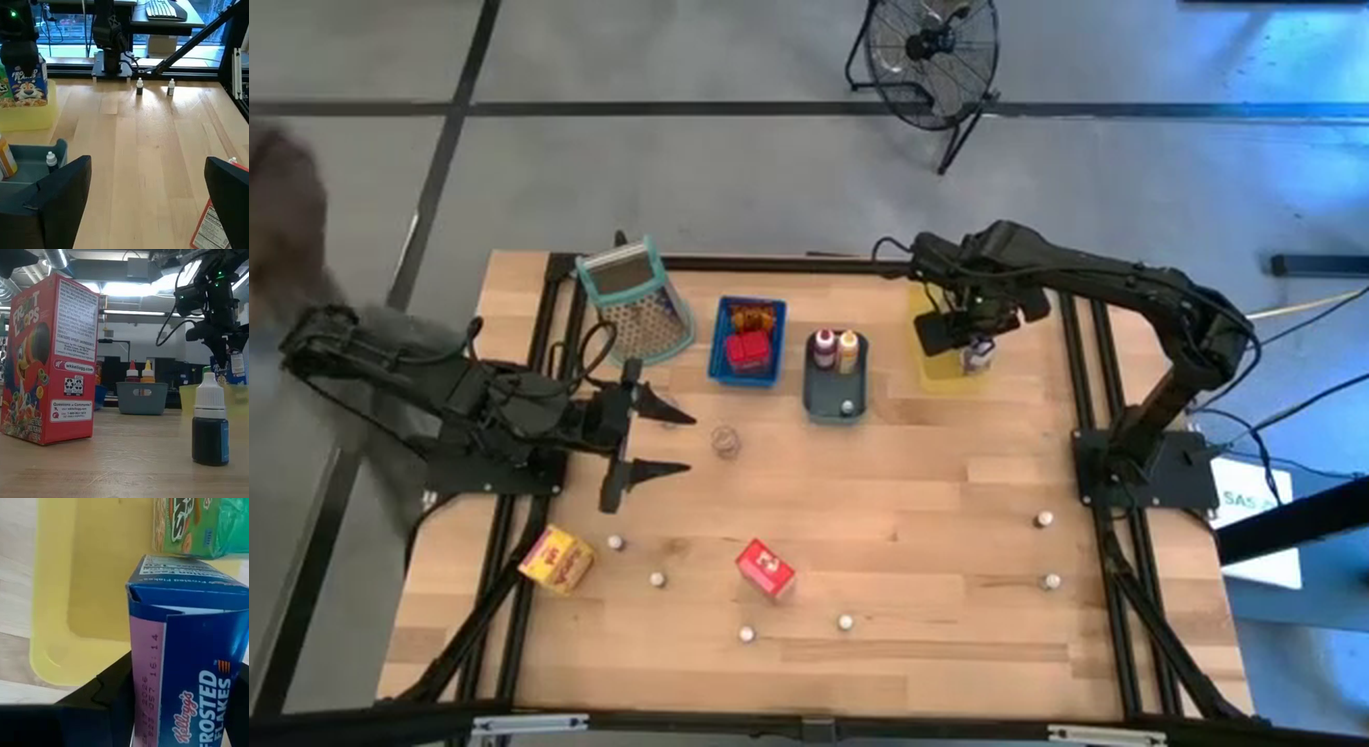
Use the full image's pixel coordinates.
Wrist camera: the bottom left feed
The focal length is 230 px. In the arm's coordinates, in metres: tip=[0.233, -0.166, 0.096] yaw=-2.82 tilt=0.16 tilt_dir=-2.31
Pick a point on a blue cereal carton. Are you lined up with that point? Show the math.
Blue cereal carton: pixel (192, 664)
Where the gripper would land: (178, 659)
Error right in the image: about -0.005 m (as if seen from straight overhead; perspective puts the point's pixel right of the landing spot)
Error up in the image: about 0.016 m (as if seen from straight overhead; perspective puts the point's pixel below the landing spot)
Image right, in the arm's axes = (cos(yaw), sin(yaw)) = (cos(-2.82), sin(-2.82)) = (-0.949, -0.316)
Image up, in the arm's axes = (-sin(yaw), cos(yaw)) = (0.316, -0.949)
Move = error right * image right + error up * image up = -0.005 * (-0.949, -0.316) + 0.016 * (0.316, -0.949) = (0.010, -0.014) m
Target = tip + move = (0.233, -0.166) + (0.010, -0.014) = (0.243, -0.180) m
Distance to move = sqrt(0.010^2 + (-0.014)^2) = 0.017 m
Lined up (within 0.02 m)? 0.017 < 0.02, so yes
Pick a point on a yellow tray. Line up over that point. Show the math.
Yellow tray: pixel (86, 601)
Where the gripper would land: (178, 659)
Error right in the image: about -0.059 m
Error up in the image: about 0.008 m
Image right, in the arm's axes = (cos(yaw), sin(yaw)) = (cos(-2.82), sin(-2.82)) = (-0.949, -0.316)
Image up, in the arm's axes = (-sin(yaw), cos(yaw)) = (0.316, -0.949)
Move = error right * image right + error up * image up = -0.059 * (-0.949, -0.316) + 0.008 * (0.316, -0.949) = (0.059, 0.011) m
Target = tip + move = (0.233, -0.166) + (0.059, 0.011) = (0.292, -0.155) m
Distance to move = sqrt(0.059^2 + 0.011^2) = 0.060 m
Already lined up (within 0.02 m)? 0.060 >= 0.02, so no
